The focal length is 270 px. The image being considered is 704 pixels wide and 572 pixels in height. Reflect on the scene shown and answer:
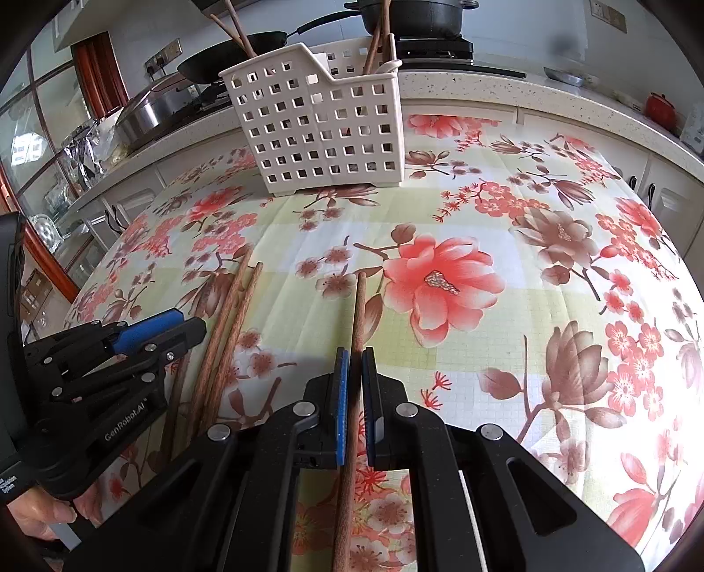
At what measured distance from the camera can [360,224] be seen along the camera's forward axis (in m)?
0.211

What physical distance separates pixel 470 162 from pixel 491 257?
0.156 metres

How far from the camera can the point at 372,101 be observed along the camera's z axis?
17.6 cm

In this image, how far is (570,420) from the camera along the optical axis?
0.296 feet

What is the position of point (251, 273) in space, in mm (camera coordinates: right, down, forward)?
(-78, -14, 198)

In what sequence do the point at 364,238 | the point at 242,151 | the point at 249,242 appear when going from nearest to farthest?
the point at 364,238, the point at 249,242, the point at 242,151

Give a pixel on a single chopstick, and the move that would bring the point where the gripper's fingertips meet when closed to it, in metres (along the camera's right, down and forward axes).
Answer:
[357, 308], offset (0.001, -0.026, 0.028)

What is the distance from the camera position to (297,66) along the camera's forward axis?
157mm

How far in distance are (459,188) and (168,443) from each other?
0.982 ft

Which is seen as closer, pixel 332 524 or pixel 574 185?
pixel 332 524

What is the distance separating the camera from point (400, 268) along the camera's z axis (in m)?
0.173

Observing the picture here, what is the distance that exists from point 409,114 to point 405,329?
0.334 meters

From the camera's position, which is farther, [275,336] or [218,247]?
[218,247]

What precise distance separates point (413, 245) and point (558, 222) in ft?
0.441

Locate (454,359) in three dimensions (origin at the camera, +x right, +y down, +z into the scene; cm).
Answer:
(5.1, 3.4, 12.7)

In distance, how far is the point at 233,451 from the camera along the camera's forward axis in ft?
0.208

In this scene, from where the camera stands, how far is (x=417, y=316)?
148 mm

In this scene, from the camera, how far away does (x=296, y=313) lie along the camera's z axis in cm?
16.3
